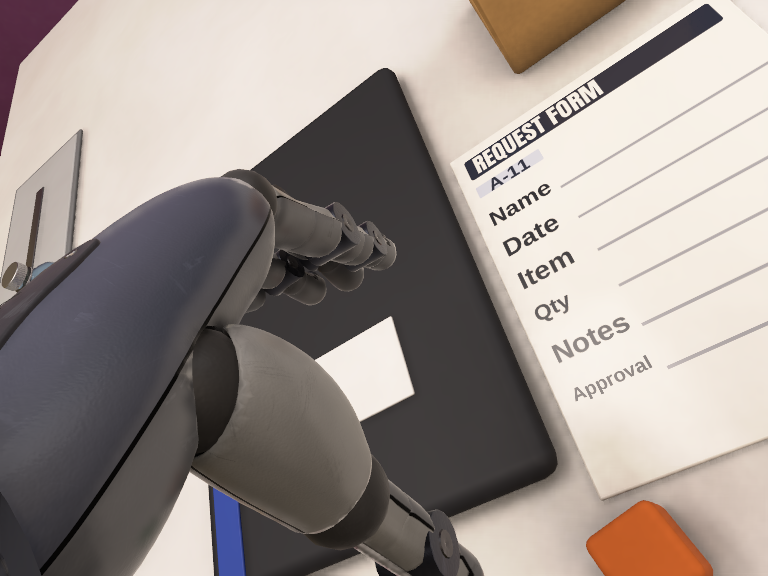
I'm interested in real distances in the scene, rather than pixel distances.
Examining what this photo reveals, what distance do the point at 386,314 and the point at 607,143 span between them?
198 millimetres

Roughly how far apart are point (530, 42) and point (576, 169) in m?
0.118

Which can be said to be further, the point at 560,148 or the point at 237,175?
the point at 560,148

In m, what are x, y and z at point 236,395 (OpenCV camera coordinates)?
(-0.025, 0.018, 0.097)

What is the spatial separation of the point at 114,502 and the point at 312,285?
15.7cm

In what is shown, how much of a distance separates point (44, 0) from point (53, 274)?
7.794 ft

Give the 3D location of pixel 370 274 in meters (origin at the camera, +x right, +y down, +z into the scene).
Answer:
(-0.011, -0.011, 0.444)

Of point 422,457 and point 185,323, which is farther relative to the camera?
point 422,457

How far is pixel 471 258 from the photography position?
0.407 m

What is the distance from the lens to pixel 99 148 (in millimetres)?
904

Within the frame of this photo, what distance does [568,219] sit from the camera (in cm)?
38.9

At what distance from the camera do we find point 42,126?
110.5 cm

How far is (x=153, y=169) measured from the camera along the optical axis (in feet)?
2.532

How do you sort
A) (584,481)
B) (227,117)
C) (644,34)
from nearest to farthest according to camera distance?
1. (584,481)
2. (644,34)
3. (227,117)

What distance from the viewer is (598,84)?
0.415 m

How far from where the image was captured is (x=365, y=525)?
0.392 ft

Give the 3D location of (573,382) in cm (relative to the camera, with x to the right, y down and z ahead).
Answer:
(11.6, 5.8, 34.6)

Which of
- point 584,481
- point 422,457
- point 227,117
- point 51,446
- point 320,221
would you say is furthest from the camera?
point 227,117

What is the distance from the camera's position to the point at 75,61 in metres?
1.139

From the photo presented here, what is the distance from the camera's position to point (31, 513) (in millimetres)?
66

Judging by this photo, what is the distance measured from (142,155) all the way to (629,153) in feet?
2.209

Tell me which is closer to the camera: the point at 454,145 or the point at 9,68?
the point at 454,145

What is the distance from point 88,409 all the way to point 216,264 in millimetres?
39
